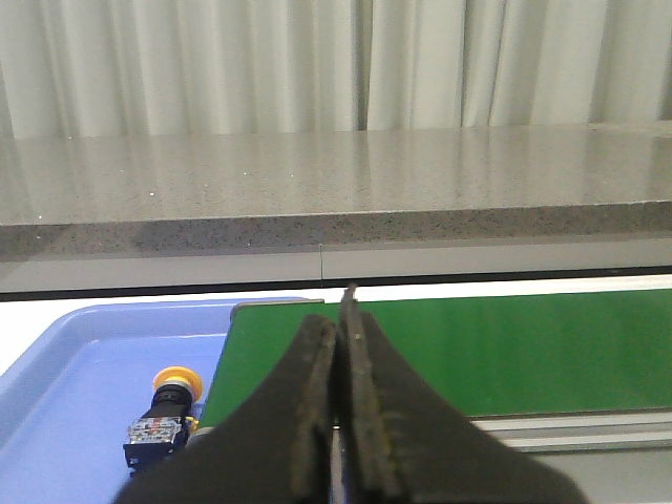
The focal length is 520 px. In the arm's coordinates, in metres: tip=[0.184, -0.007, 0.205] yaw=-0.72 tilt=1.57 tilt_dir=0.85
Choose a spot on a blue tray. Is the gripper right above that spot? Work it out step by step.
Blue tray: at (63, 421)
Going straight down, the gripper lands: below the image
Error right in the image ≈ -0.210 m
Error up in the image ≈ 0.232 m
Image right, in the arm's axes = (cos(yaw), sin(yaw)) = (cos(-0.72), sin(-0.72)) = (0.752, -0.659)
Image up, in the arm's axes = (-sin(yaw), cos(yaw)) = (0.659, 0.752)
Move = error right * image right + error up * image up = -0.210 * (0.752, -0.659) + 0.232 * (0.659, 0.752) = (-0.005, 0.313) m
New position = tip + move = (0.184, -0.007) + (-0.005, 0.313) = (0.179, 0.306) m
Distance to move = sqrt((-0.005)^2 + 0.313^2) = 0.313 m
Lined up (within 0.02 m)? 0.313 >= 0.02, so no
